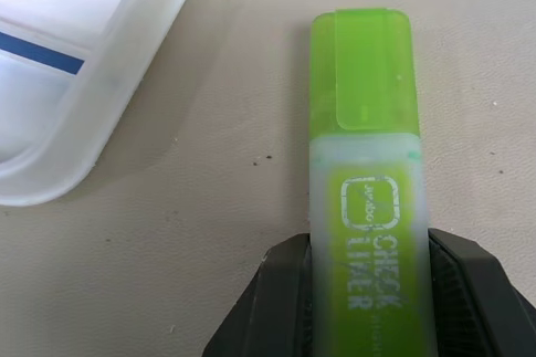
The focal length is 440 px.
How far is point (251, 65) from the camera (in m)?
0.120
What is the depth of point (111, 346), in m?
0.094
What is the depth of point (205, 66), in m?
0.119
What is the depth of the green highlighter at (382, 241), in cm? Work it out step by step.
True size ~ 2.3 cm
Endpoints: (312, 242), (428, 241)
Size in pixels = sqrt((428 - 312)**2 + (242 - 241)**2) = 116 px
Depth = focal length * true size / size in pixels = 440 * 2.3 / 116 = 8.7 cm
